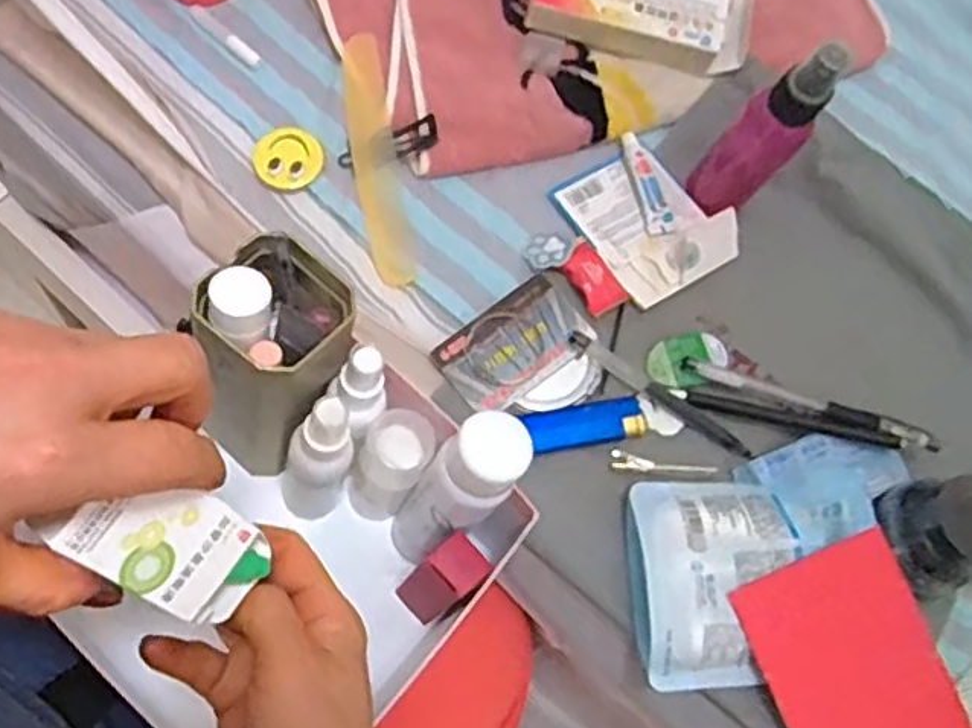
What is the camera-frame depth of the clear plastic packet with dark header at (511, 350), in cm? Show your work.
Edge pixels: (452, 387), (572, 300)
Real span across the line of sight ≈ 8.6 cm
Span in pixels = √((572 - 452)² + (387 - 300)²) = 148 px
Focal length ≈ 870 px
Distance = focal length · real span / span in pixels = 870 · 8.6 / 148 = 50.6 cm
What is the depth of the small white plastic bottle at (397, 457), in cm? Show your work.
Edge pixels: (419, 413), (360, 515)
Real span across the line of sight ≈ 6.5 cm
Span in pixels = √((419 - 360)² + (515 - 413)²) = 118 px
Distance = focal length · real span / span in pixels = 870 · 6.5 / 118 = 47.9 cm
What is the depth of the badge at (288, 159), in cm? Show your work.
Edge pixels: (251, 159), (325, 159)
Real span across the line of sight ≈ 4.6 cm
Span in pixels = 325 - 251 = 74 px
Distance = focal length · real span / span in pixels = 870 · 4.6 / 74 = 54.1 cm
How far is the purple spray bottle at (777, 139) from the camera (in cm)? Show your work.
Edge pixels: (844, 48), (700, 207)
Real span across the line of sight ≈ 12.0 cm
Span in pixels = √((844 - 700)² + (207 - 48)²) = 215 px
Distance = focal length · real span / span in pixels = 870 · 12.0 / 215 = 48.6 cm
